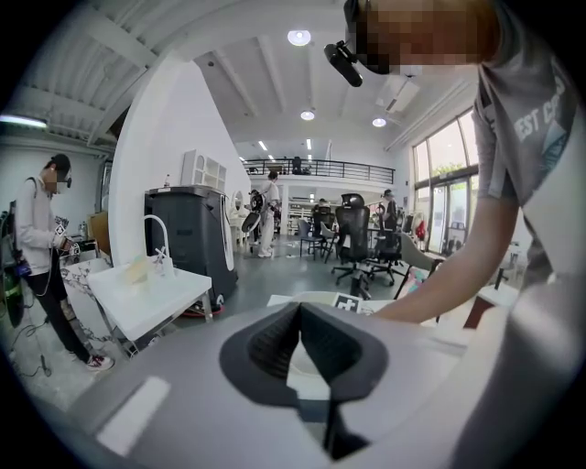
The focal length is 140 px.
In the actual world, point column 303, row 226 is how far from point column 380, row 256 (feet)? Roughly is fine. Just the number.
6
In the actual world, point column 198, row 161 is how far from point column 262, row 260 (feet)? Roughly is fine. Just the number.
7
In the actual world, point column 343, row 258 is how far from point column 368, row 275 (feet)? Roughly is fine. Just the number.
2
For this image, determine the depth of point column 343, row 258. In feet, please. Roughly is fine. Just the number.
6
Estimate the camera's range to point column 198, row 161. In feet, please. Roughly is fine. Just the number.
6
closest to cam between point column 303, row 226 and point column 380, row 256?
point column 380, row 256
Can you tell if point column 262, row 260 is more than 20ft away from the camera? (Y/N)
N
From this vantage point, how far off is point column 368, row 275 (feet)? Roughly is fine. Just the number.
7
